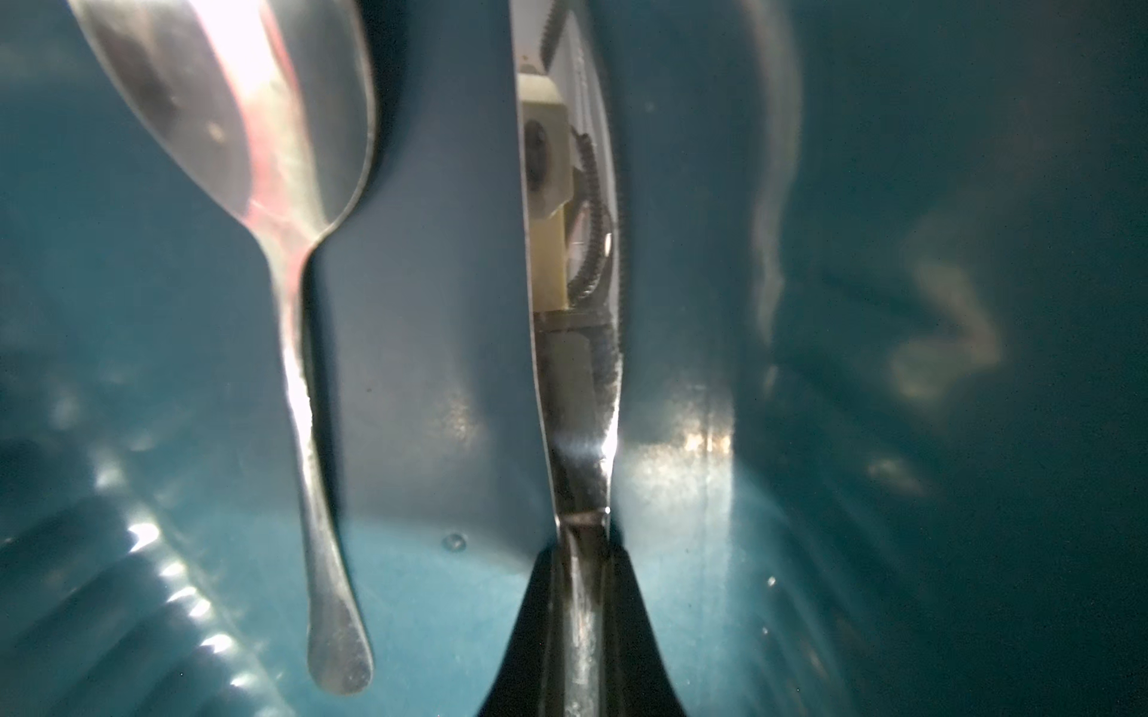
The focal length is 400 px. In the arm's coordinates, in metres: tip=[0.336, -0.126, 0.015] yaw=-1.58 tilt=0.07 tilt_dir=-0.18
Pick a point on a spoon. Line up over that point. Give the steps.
Spoon: pixel (241, 78)
Going straight down, the gripper lands at: (575, 580)
Gap right in the image ~ -0.046 m
Gap up in the image ~ 0.094 m
Image right, in the arm's axes = (cos(yaw), sin(yaw)) = (cos(-1.58), sin(-1.58)) = (-0.009, -1.000)
Image up, in the arm's axes = (-sin(yaw), cos(yaw)) = (1.000, -0.009)
Move = gap right * image right + gap up * image up = -0.046 * (-0.009, -1.000) + 0.094 * (1.000, -0.009) = (0.094, 0.045) m
Goal = tip + move = (0.336, -0.126) + (0.094, 0.045) = (0.430, -0.081) m
Length of the move = sqrt(0.094**2 + 0.045**2) = 0.104 m
Lined up to begin with (within 0.02 m)? 0.104 >= 0.02, so no
